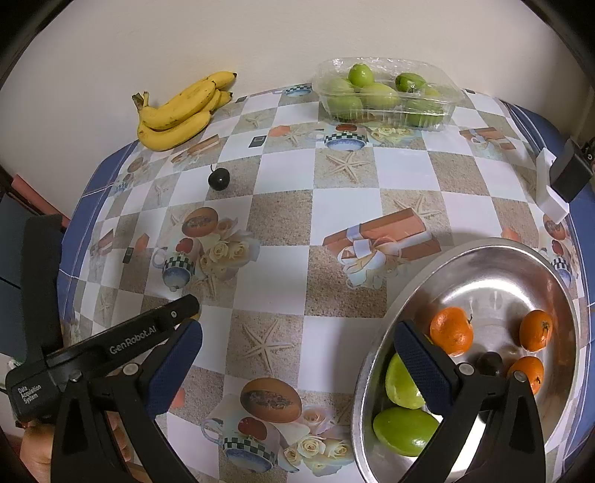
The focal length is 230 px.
Q: dist the surface at (259, 229) to the surface at (296, 255) in centimeters?
A: roughly 4.8cm
Q: Estimate the real-world distance between the surface at (490, 273) and the surface at (205, 74). In centimeters, please.
A: Approximately 52.2cm.
Q: I'd like to know which is nearer the camera: the surface at (490, 273) or the surface at (134, 137).
A: Closer: the surface at (490, 273)
Q: What's the distance from my viewpoint to the surface at (296, 255) in centimeters?
A: 20.4cm.
Q: Determine whether the surface at (484, 262) is positioned at a distance of less than 28cm from the camera. (Y/N)
A: Y.
Q: In terms of distance from the camera, does the surface at (205, 74) exceed the surface at (259, 229)? (Y/N)
A: Y.
